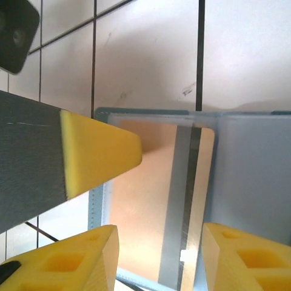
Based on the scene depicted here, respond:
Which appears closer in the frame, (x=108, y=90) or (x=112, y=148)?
(x=112, y=148)

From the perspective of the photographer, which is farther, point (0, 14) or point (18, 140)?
point (0, 14)

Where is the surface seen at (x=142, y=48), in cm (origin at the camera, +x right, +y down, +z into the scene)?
(-0.2, -6.4, 16.0)

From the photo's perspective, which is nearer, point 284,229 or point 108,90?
point 284,229

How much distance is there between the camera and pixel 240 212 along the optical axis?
0.373 feet

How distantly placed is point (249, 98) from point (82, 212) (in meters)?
0.162

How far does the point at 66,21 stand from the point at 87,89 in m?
0.078

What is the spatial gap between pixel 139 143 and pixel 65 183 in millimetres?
43

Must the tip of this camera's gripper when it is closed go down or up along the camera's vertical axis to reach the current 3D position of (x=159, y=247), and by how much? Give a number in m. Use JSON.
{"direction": "down", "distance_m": 0.023}

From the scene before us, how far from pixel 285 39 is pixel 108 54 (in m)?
0.125

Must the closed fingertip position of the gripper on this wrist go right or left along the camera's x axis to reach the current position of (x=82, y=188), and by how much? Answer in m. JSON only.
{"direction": "left", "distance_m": 0.030}

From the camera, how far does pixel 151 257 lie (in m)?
0.140

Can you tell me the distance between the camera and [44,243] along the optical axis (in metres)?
0.258

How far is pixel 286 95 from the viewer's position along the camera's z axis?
10.1 cm

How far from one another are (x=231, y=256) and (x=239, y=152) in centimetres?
6.1

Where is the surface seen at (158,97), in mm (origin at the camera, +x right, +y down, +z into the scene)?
(8, -30, 150)

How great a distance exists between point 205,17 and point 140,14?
0.052 metres

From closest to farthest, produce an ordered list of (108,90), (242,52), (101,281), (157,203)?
(101,281) → (242,52) → (157,203) → (108,90)

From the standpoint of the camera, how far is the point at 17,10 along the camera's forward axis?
0.137 m

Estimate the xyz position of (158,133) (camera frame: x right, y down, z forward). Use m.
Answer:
(0.008, -0.007, 0.135)

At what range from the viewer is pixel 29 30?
0.492ft

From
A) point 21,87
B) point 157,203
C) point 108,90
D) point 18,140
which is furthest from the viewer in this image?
point 21,87

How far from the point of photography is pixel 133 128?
14.9 centimetres

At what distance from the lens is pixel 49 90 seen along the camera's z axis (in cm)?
25.0

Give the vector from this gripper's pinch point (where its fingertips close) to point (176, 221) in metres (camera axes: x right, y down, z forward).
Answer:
(0.011, 0.006, 0.038)

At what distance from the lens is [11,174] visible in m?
0.091

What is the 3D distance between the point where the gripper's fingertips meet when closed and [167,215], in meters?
0.042
